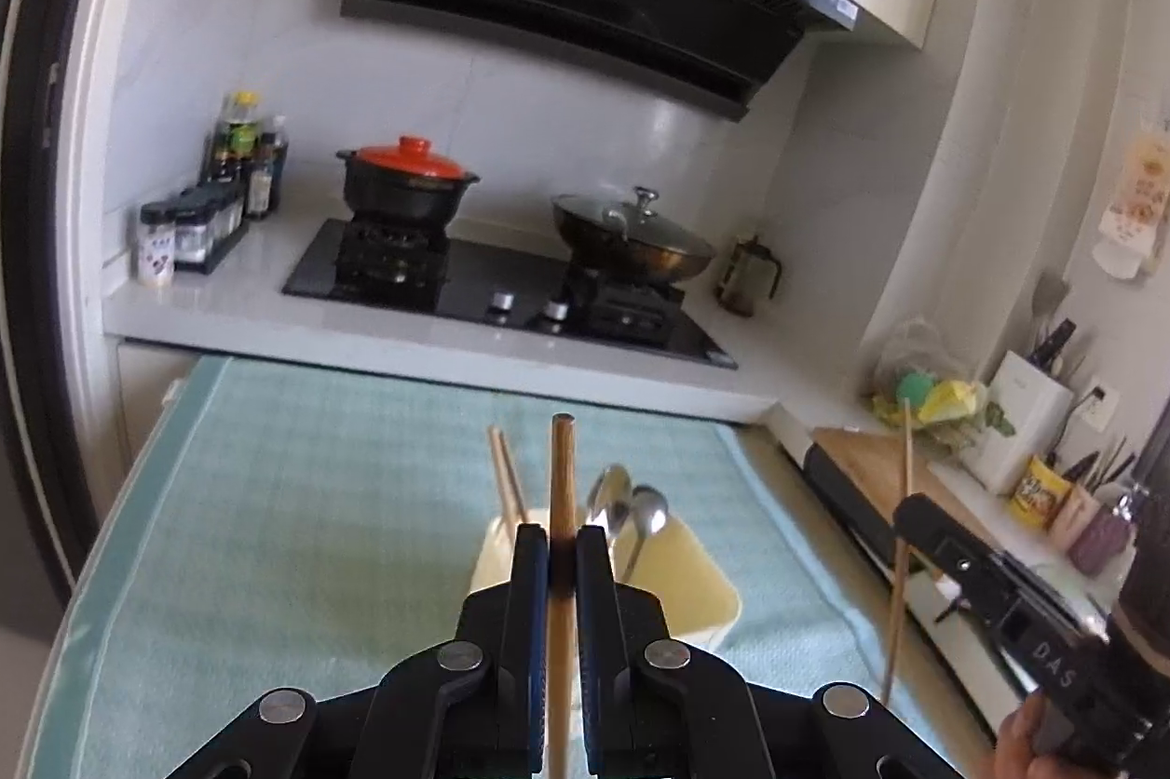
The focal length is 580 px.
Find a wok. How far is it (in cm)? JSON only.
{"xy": [635, 236], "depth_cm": 90.1}
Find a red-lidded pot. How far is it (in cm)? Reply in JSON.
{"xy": [407, 181], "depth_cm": 83.1}
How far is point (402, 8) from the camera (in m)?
0.877
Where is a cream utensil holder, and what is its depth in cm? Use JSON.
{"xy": [696, 585], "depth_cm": 40.4}
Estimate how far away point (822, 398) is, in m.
0.970
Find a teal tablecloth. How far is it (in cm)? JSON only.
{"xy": [319, 506], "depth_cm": 50.6}
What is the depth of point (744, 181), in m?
1.300
